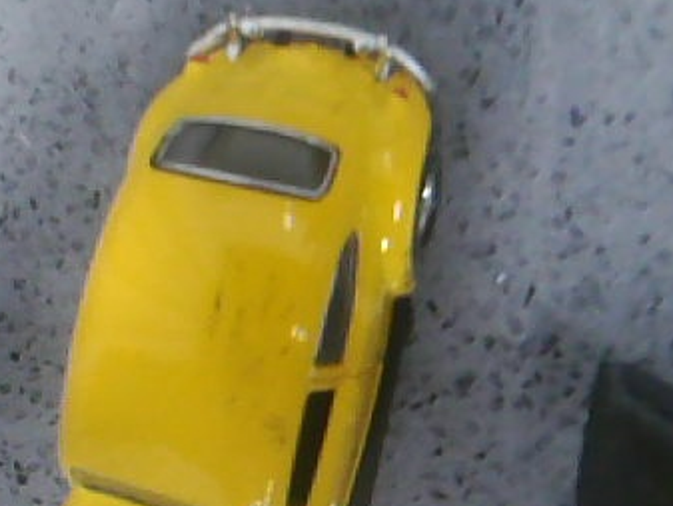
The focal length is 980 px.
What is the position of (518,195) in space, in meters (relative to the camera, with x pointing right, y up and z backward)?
(0.028, 0.009, -0.158)

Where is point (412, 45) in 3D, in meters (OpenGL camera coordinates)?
(0.012, 0.034, -0.162)

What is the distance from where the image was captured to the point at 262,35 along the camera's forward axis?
15.4cm

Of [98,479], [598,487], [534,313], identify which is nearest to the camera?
[598,487]

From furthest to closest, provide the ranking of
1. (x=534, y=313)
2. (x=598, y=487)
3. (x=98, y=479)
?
(x=534, y=313) → (x=98, y=479) → (x=598, y=487)

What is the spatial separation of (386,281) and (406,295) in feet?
0.04

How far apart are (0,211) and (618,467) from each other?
118 millimetres

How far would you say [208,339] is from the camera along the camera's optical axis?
129mm

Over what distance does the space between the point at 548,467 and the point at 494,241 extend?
0.115 ft

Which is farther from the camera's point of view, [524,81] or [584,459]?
[524,81]

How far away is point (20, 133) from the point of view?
0.18 m

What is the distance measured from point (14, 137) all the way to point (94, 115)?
0.02 m

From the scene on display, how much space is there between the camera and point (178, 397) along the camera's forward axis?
0.13 meters

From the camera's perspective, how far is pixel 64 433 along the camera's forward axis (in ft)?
0.45

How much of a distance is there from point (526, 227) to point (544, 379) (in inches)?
0.92

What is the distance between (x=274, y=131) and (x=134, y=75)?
0.152ft

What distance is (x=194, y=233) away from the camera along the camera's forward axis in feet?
0.43

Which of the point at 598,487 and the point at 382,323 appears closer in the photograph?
the point at 598,487

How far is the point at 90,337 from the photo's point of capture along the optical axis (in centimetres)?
13.4

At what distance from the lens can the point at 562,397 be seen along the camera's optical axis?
156mm

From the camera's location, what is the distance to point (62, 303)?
0.573 ft

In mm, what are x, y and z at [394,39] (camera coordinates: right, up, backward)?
(9, 35, -162)
